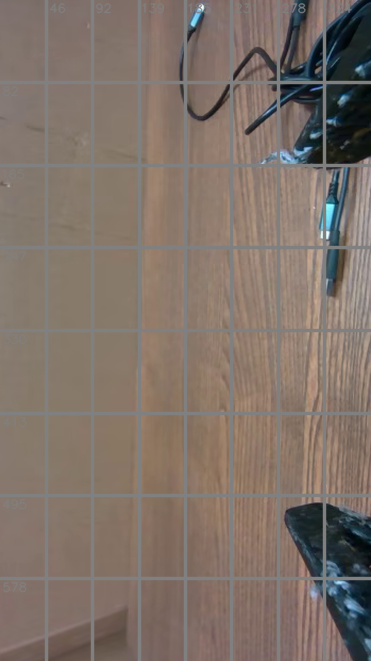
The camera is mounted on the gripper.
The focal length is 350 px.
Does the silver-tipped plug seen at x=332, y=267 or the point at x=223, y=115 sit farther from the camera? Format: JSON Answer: {"value": "point at x=223, y=115"}
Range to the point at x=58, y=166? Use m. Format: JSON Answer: {"value_m": 0.539}
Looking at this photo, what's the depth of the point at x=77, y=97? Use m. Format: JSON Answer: {"value_m": 0.555}
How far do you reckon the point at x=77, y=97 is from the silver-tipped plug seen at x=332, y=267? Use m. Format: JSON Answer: {"value_m": 0.522}
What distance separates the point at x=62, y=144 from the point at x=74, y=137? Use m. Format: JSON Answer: {"value_m": 0.025}
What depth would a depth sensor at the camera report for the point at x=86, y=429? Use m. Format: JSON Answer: {"value_m": 0.562}
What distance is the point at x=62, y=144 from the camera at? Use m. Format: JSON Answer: {"value_m": 0.542}
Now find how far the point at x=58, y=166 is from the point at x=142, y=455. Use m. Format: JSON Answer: {"value_m": 0.484}
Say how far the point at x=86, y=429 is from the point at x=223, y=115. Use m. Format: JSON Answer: {"value_m": 0.490}
